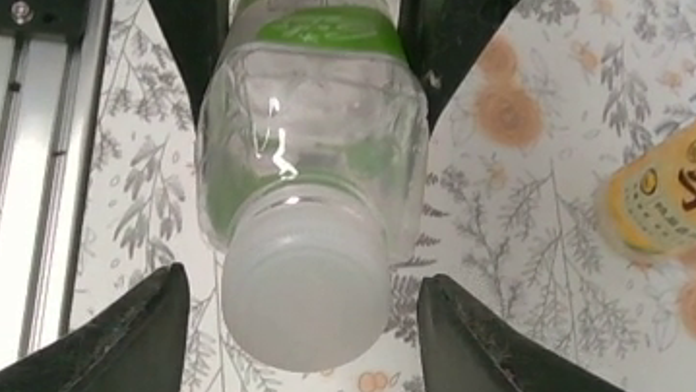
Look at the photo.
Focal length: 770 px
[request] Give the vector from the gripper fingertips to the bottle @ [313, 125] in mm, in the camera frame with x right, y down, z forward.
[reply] 2, -34, 18
